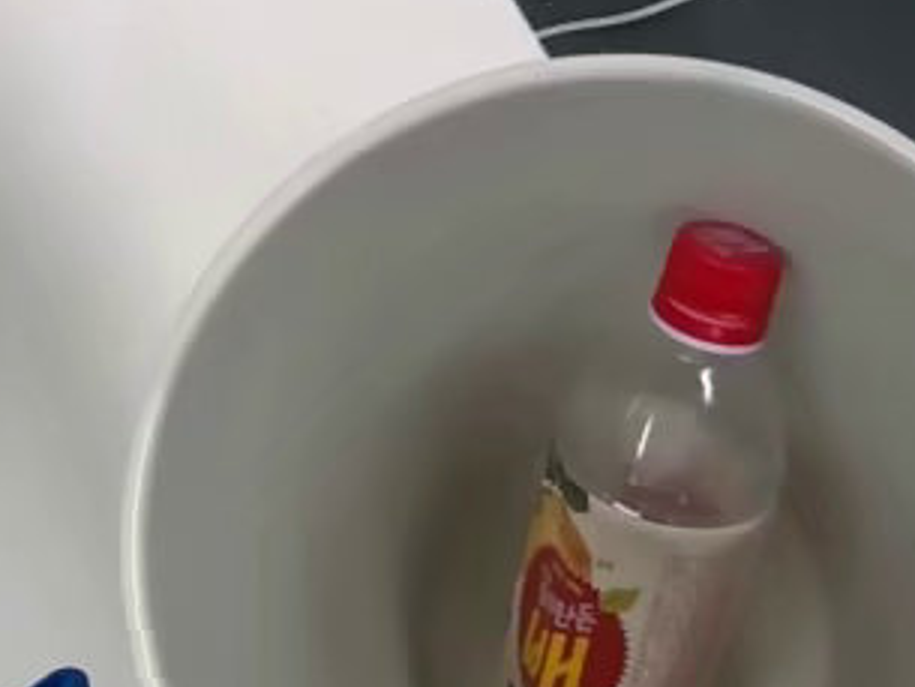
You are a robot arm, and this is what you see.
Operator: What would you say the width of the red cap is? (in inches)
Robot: about 1.2 in
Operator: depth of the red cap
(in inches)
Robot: about 12.1 in
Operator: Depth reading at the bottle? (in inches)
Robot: about 12.6 in
